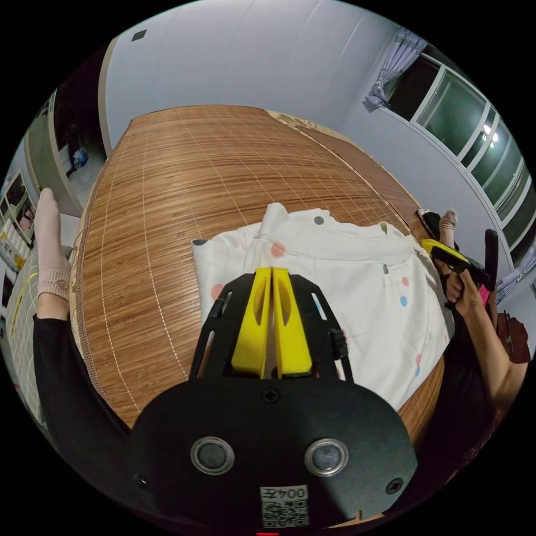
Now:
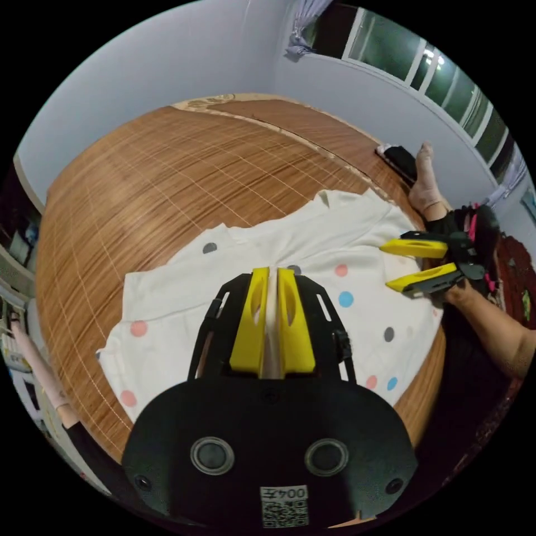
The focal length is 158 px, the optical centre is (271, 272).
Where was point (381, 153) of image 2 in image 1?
[420, 215]
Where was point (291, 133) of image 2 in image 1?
[361, 175]
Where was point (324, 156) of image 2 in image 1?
[381, 201]
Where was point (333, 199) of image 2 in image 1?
[389, 231]
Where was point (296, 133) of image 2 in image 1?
[364, 177]
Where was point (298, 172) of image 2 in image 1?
[366, 205]
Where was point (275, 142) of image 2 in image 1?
[351, 178]
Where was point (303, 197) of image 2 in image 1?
[368, 221]
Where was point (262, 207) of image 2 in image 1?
[345, 214]
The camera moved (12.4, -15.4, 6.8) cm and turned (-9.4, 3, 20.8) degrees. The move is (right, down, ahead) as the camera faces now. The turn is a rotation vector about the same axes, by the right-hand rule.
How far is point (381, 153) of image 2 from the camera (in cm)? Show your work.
Same point in image 1: (420, 215)
Lens distortion: too large to triangulate
Estimated depth ≈ 59.7 cm
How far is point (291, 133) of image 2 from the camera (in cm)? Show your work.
Same point in image 1: (361, 175)
Lens distortion: too large to triangulate
Estimated depth ≈ 49.3 cm
